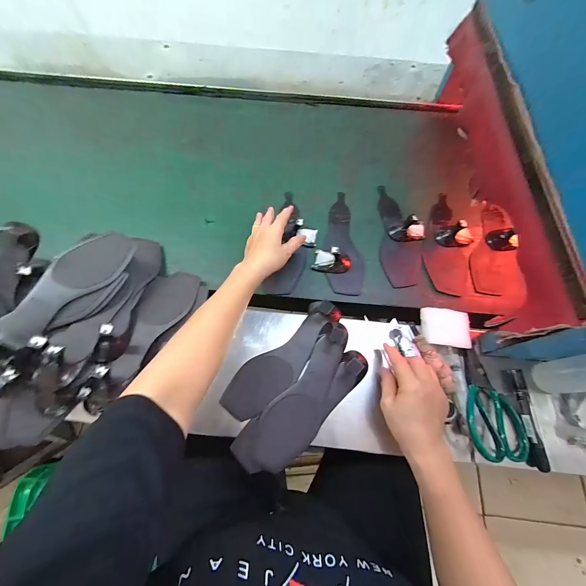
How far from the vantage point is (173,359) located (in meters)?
0.312

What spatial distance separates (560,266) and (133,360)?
1.872ft

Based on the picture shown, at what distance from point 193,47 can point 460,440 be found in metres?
1.140

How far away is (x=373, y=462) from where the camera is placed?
42.8 cm

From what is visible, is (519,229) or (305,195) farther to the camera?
(305,195)

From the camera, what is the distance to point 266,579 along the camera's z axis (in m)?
0.215

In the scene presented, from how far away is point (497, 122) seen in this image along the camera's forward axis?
0.438 metres

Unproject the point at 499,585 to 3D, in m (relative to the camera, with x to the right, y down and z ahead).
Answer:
(0.211, 0.299, 0.278)

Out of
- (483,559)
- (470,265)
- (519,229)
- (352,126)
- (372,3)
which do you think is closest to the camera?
(483,559)

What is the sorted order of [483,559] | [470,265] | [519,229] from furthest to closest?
1. [470,265]
2. [519,229]
3. [483,559]

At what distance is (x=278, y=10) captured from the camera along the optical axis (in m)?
1.303

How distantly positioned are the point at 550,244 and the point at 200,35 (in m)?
1.803

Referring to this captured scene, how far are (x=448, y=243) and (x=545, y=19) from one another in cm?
34.6

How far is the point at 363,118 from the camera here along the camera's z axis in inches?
28.02

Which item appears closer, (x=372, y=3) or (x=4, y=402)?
(x=4, y=402)

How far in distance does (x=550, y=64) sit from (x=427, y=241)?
30.2 centimetres

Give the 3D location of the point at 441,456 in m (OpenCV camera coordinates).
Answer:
(0.175, 0.193, 0.321)

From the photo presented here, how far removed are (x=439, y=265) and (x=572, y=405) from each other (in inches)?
11.20

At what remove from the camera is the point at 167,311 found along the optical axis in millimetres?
456

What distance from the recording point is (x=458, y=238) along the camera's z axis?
0.543 m

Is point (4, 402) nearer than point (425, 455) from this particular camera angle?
No

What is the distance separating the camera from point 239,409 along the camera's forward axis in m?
0.404

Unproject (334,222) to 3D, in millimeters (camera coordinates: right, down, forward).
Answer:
(87, -149, 571)
